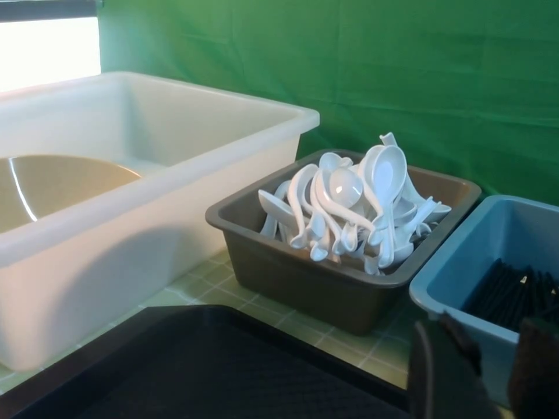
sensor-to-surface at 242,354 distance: 19.3 inches
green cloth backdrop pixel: 428,70
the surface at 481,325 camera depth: 16.1 inches
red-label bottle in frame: No
